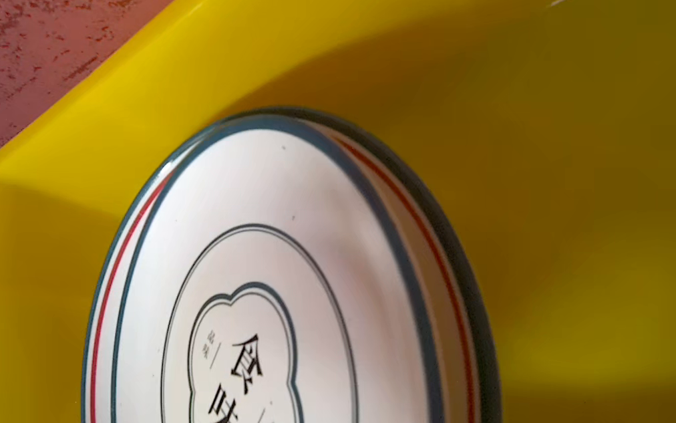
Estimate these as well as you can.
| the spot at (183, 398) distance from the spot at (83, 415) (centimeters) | 6.0 |
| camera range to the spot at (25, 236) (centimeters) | 23.5 |
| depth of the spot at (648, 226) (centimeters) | 16.7 |
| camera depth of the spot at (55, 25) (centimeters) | 23.2 |
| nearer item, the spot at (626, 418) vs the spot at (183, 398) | spot at (626, 418) |
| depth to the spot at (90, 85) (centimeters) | 19.0 |
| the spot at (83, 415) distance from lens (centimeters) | 20.0 |
